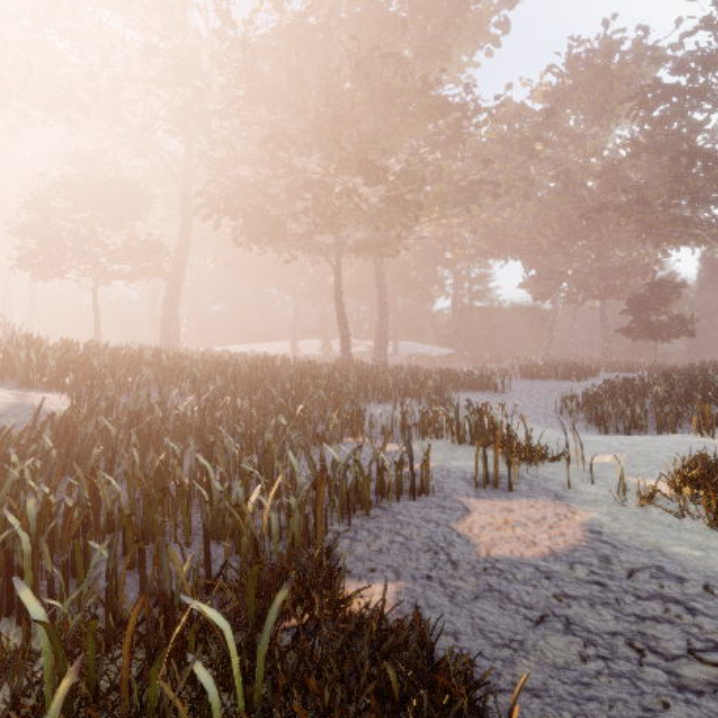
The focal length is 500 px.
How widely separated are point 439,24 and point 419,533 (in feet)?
150

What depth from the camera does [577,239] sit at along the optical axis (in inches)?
2074

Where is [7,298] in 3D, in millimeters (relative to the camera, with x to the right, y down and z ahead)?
(-38913, -6727, 56452)

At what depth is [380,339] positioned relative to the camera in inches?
1783

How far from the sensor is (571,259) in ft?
188

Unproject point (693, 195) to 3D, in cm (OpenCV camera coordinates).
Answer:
(2235, -1094, 3282)

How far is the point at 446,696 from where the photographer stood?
370cm

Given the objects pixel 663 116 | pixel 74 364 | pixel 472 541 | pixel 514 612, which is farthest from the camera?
pixel 663 116

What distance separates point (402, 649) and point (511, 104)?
45072 mm

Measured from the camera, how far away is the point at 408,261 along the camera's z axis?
66797 mm

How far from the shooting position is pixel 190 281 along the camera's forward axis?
71.2 metres

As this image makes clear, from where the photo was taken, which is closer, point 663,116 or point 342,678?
point 342,678

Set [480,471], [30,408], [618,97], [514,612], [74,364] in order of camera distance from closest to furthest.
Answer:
[514,612] → [480,471] → [30,408] → [74,364] → [618,97]

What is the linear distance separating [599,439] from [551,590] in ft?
31.5

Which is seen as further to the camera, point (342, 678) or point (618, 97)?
point (618, 97)

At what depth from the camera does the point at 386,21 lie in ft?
118

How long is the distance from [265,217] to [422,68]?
20.6 meters

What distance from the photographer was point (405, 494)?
8.98 metres

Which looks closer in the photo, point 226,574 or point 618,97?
point 226,574

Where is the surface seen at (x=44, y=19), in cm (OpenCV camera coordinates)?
(-1482, -1605, 2390)

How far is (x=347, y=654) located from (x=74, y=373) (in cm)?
1391

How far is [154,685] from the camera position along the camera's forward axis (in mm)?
3251

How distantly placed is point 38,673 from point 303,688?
230 cm
